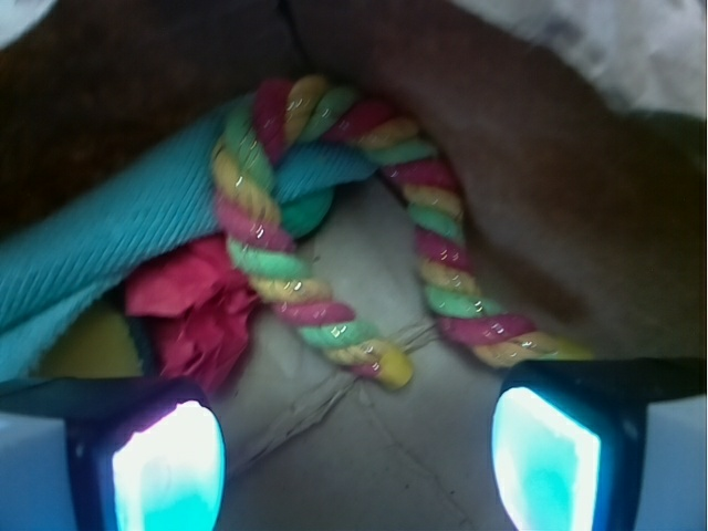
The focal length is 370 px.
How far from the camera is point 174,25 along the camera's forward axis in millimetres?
108

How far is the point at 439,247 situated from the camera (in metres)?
0.138

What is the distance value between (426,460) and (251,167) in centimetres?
13.4

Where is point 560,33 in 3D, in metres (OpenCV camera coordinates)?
(0.030, -0.032, 0.045)

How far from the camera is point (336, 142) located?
134mm

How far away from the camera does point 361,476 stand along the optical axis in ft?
0.497

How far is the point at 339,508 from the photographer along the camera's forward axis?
5.93 inches

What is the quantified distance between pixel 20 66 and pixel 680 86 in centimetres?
15.9

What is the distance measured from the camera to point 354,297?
0.160 metres

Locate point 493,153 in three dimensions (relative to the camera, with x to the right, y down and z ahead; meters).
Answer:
(0.054, -0.040, 0.123)

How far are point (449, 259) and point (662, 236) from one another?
0.214 ft

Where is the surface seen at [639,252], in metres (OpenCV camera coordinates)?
(0.096, -0.006, 0.109)

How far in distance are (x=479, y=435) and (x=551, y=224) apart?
0.293 ft

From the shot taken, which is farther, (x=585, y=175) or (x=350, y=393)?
(x=350, y=393)

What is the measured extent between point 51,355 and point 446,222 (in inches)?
5.38

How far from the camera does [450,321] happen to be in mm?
135

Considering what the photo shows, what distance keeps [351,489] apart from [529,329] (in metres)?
0.098

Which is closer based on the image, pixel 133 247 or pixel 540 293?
pixel 133 247

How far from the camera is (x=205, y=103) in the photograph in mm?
135

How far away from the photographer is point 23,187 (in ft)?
0.435
